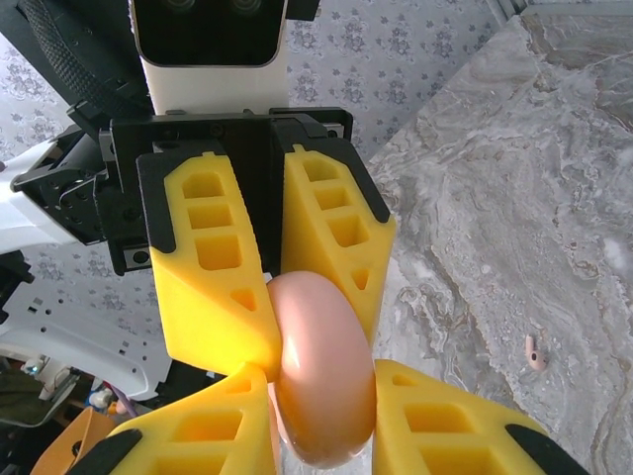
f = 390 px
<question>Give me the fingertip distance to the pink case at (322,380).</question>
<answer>approx. 1.6 cm</answer>
